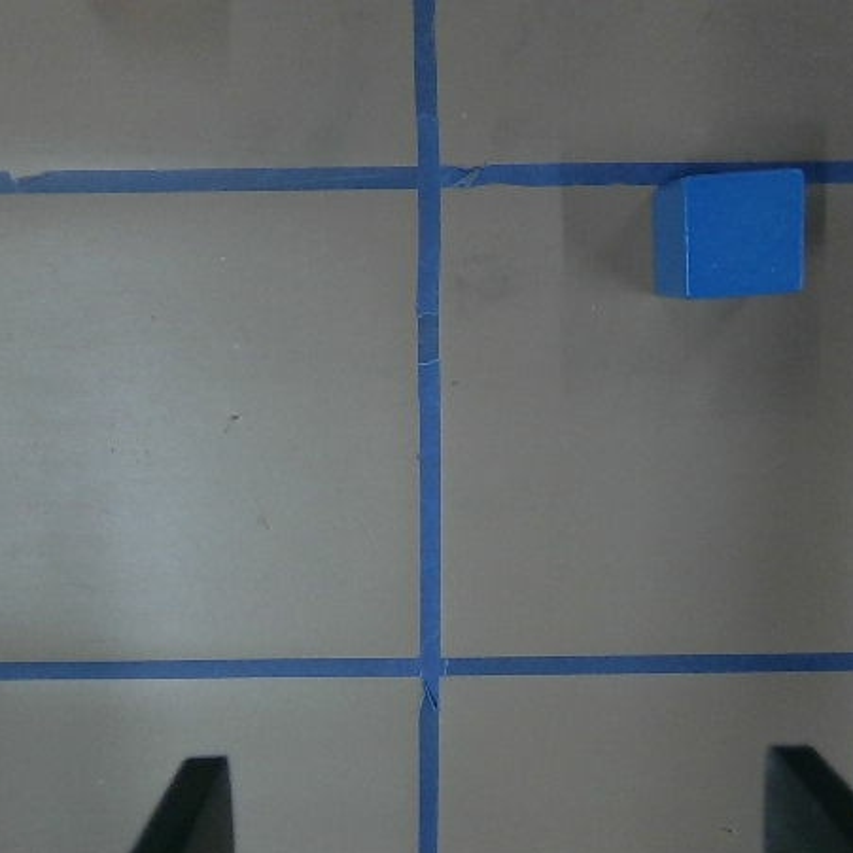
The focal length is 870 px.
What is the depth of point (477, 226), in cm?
40.4
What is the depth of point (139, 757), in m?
0.457
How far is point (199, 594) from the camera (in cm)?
43.9
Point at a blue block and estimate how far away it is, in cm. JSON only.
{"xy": [729, 227], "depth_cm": 35.7}
